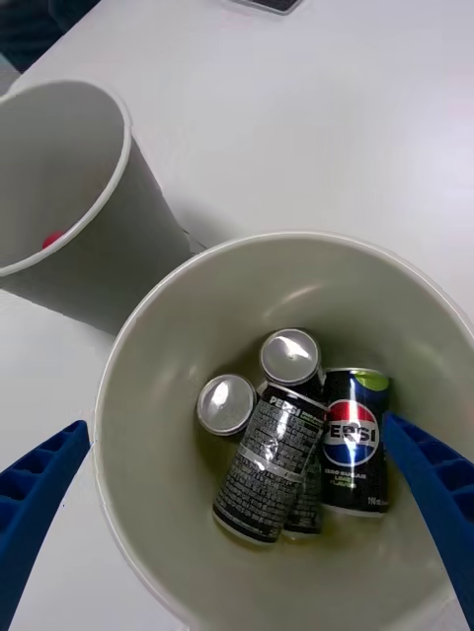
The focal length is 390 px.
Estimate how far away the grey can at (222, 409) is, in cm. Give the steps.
Physical span ≈ 5.2 cm
Edge pixels: (213, 434), (237, 375)
Span in the image = √((237 − 213)² + (434 − 375)²) = 64 px
Distance from the camera = focal length × physical span ÷ span in the image = 390 × 5.2 ÷ 64 = 31.7 cm
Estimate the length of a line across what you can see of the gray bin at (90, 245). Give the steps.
Physical span ≈ 23.9 cm
Edge pixels: (96, 87), (96, 327)
Span in the image = 327 − 87 = 240 px
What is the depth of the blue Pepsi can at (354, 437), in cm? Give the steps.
Physical span ≈ 10.2 cm
Edge pixels: (354, 512), (355, 368)
Span in the image = √((355 − 354)² + (512 − 368)²) = 144 px
Distance from the camera = focal length × physical span ÷ span in the image = 390 × 10.2 ÷ 144 = 27.6 cm
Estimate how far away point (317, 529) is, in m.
0.270
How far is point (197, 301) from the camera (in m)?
0.270
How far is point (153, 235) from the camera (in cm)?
37.1
